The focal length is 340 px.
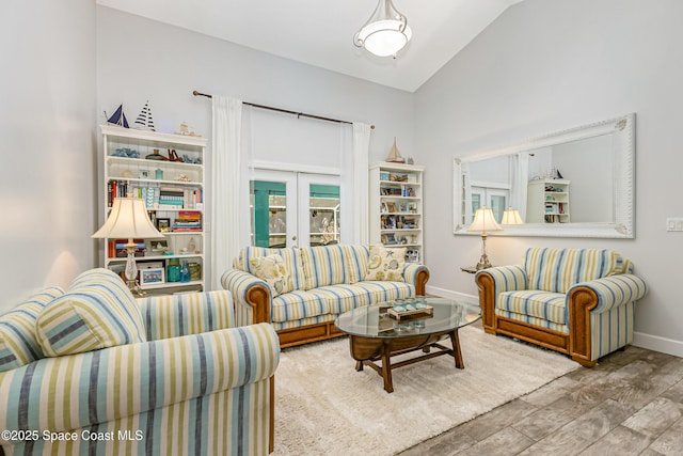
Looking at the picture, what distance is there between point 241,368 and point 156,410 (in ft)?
1.10

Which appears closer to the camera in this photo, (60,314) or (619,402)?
(60,314)

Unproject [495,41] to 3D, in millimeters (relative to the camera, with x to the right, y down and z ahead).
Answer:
(2024, -2452, 4453)

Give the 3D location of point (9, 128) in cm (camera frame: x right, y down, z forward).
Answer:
(-144, -43, 147)

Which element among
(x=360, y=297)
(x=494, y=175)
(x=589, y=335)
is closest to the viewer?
(x=589, y=335)

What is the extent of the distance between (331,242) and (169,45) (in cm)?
322

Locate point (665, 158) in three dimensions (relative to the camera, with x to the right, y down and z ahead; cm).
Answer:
(287, -61, 300)

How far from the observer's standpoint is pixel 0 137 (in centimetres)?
138

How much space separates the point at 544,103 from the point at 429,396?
3551 millimetres

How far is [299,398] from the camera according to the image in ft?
7.34

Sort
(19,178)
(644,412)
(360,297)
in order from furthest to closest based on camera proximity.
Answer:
(360,297), (644,412), (19,178)

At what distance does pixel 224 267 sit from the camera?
4.15 m

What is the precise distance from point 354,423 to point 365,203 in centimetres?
354

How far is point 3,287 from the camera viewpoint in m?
1.40

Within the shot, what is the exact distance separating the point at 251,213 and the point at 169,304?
2467 millimetres

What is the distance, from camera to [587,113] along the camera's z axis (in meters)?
3.55

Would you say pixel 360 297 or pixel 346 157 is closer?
pixel 360 297

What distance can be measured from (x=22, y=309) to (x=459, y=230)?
15.4ft

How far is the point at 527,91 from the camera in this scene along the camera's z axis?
4.10m

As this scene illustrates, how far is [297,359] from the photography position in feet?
9.50

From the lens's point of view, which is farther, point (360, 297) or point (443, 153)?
point (443, 153)

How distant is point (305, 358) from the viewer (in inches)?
115

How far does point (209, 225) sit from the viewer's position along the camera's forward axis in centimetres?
416
